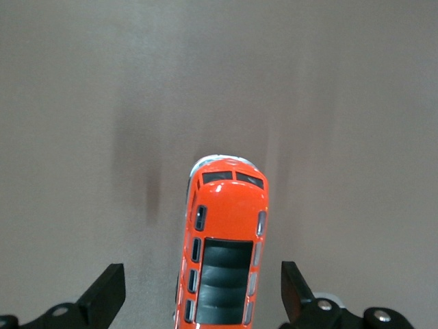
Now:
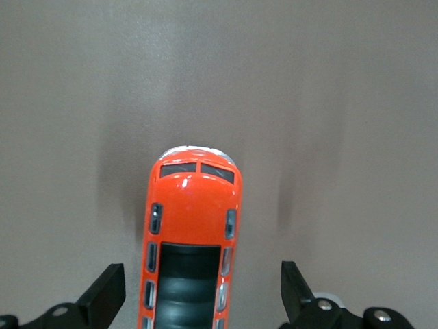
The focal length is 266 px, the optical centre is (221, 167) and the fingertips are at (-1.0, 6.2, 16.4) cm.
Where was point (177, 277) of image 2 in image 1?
[216, 266]
